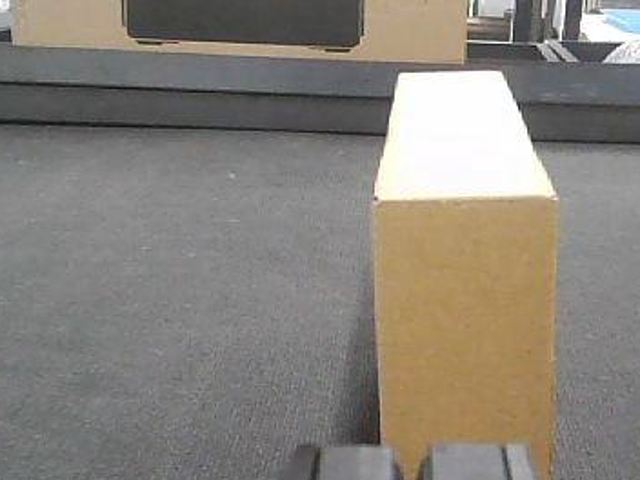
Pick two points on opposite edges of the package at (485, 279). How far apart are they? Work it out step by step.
Physical size ~ 5.2 cm
Edge pixels: (375, 279), (555, 279)
Size in pixels = 555 - 375 = 180 px
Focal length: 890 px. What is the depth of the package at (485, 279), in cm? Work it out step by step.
Depth = focal length * physical size / size in pixels = 890 * 5.2 / 180 = 25.7 cm
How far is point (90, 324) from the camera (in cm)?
51.5
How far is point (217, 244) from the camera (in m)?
0.640
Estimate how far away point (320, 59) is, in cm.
91.9
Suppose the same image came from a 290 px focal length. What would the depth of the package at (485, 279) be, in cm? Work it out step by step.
Depth = focal length * physical size / size in pixels = 290 * 5.2 / 180 = 8.4 cm
